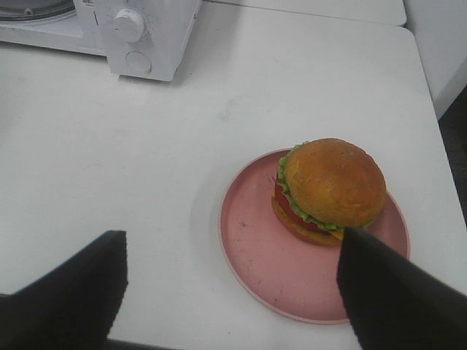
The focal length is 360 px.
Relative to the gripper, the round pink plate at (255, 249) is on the right.
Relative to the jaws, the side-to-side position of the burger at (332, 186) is 100 millimetres to the right.
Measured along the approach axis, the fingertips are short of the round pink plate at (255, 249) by 249 millimetres.
